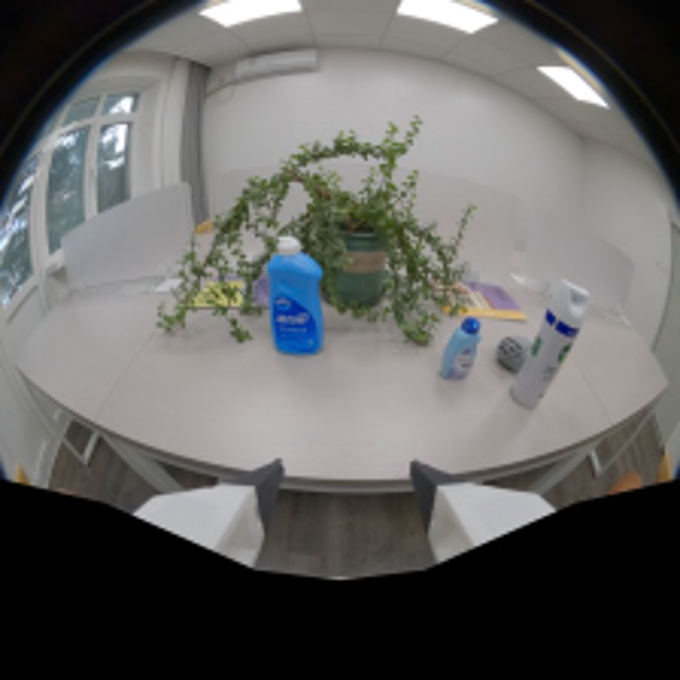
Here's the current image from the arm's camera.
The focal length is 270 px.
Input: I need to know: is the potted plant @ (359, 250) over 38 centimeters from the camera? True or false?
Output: true
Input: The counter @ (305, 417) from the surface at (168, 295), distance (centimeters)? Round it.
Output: Best guess: 57 centimeters.
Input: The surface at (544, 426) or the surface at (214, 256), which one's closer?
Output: It's the surface at (544, 426).
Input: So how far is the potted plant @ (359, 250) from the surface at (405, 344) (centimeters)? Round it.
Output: About 20 centimeters.
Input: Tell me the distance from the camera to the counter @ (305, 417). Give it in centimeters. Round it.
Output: Around 35 centimeters.
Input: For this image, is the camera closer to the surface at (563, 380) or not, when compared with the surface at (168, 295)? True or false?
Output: true
